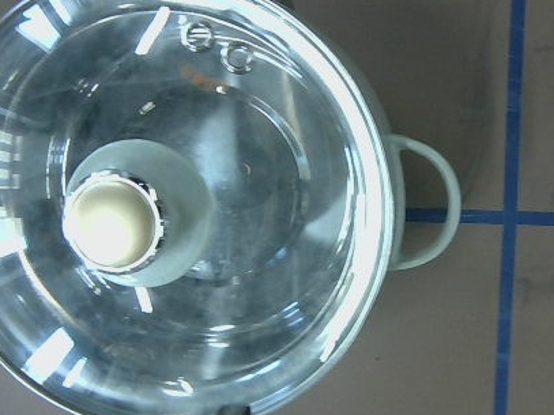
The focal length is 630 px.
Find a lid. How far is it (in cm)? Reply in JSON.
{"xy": [161, 211], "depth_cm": 26.7}
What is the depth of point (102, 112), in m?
0.367
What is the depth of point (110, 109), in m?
0.368
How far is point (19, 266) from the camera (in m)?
0.357
